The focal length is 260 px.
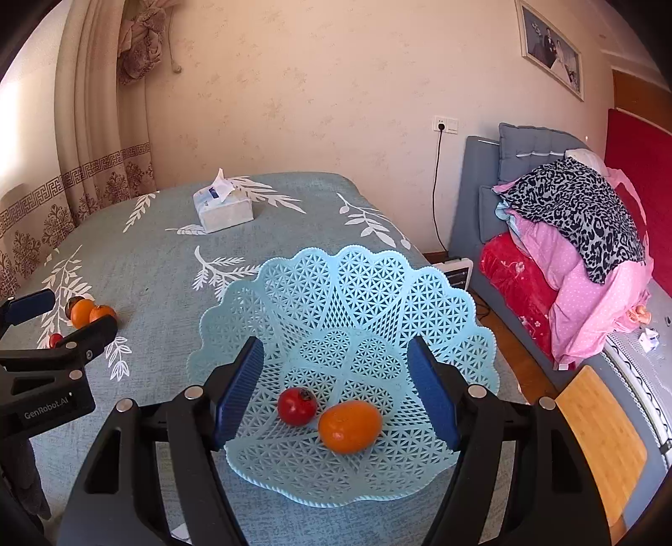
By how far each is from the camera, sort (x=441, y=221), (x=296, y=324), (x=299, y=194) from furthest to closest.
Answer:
(x=441, y=221)
(x=299, y=194)
(x=296, y=324)

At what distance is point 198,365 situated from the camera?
5.97 inches

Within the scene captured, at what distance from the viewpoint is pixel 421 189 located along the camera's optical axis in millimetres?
1365

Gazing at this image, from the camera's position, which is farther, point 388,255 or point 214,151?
point 214,151

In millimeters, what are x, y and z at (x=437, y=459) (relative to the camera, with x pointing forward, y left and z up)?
(106, -57, -100)

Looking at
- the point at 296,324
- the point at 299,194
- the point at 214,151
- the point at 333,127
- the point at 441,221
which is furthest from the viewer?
the point at 441,221

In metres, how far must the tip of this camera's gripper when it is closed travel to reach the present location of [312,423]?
0.081

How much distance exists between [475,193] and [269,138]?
115.5 centimetres

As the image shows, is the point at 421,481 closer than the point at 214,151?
Yes

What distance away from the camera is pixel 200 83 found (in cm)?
81.6

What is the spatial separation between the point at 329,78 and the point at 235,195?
960 millimetres

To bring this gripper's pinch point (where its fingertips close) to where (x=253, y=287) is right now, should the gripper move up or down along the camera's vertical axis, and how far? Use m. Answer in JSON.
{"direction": "up", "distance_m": 0.026}

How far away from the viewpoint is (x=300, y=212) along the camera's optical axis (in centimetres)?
46.1

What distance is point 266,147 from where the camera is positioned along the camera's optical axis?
1075 millimetres

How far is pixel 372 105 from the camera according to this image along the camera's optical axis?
1058 mm

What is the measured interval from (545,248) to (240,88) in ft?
5.179

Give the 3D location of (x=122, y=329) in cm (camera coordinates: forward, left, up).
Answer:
(22.5, 24.9, -6.4)

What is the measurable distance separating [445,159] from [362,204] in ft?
3.673

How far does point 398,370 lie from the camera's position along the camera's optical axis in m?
0.200

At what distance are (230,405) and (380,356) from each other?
15.8 centimetres

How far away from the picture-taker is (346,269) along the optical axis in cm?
25.3

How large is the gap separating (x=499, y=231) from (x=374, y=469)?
4.800 ft

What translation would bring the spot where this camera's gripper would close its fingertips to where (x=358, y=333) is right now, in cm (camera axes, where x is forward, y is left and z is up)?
(10.5, -2.3, -1.7)

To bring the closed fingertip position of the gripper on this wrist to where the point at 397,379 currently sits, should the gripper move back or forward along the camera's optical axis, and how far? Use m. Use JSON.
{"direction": "forward", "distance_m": 0.065}

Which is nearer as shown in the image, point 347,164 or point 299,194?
point 299,194

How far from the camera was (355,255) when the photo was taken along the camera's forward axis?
0.821 ft

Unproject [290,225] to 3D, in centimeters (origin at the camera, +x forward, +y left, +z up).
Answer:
(41.6, 7.0, 8.3)
